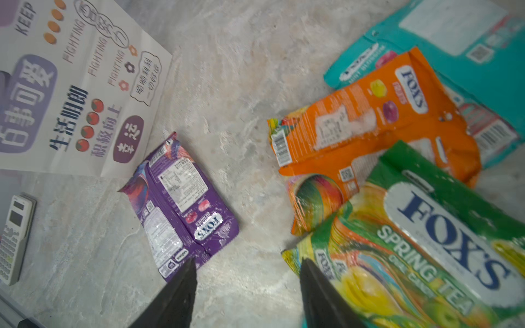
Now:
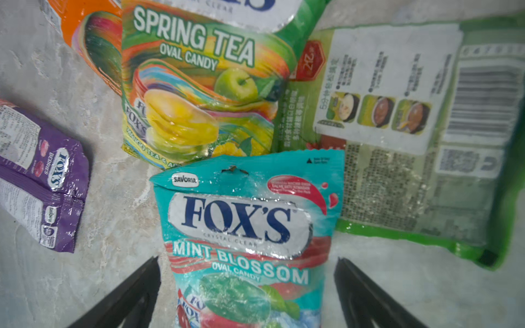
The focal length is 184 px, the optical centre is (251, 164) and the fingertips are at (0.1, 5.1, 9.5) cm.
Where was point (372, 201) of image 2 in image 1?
out of view
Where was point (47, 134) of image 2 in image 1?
[211, 196]
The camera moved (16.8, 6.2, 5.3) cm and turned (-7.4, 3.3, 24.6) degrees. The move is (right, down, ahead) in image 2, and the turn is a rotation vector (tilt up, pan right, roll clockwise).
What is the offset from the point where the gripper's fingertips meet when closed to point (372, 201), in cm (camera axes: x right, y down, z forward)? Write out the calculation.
In image 1: out of view, so can't triangulate
Depth by eye ~ 11.9 cm
Right of the camera ~ 7.9 cm
Down from the camera ~ 2.2 cm
From the fingertips = (right, down, depth) - fingertips = (7.9, 2.2, 11.9) - (0.1, 5.1, 9.5) = (7.8, -2.9, 2.4) cm
Would closing now pinch that exact spot? no
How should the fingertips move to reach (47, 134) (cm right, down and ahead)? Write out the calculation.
In image 1: (211, 196)
Lens distortion: small
With the camera's turn undone = (211, 196) rotated by (7.4, -3.3, -24.6) degrees = (213, 189)
Disparity in x = 213 - 47 = 166 px
Pixels from centre = 213 - 251 = -38 px
Depth = (focal length * move right - pixels from centre * move ahead) / disparity = (184 * 16.8 - (-38) * 5.3) / 166 = (3091.2 - (-201.4)) / 166 = 3292.6 / 166 = 19.8 cm
Right of the camera ~ -22.0 cm
Down from the camera ~ -3.0 cm
From the fingertips = (right, down, depth) - fingertips = (-22.0, -3.0, 19.8) - (0.1, 5.1, 9.5) = (-22.1, -8.1, 10.3) cm
Would closing now pinch that exact spot? no
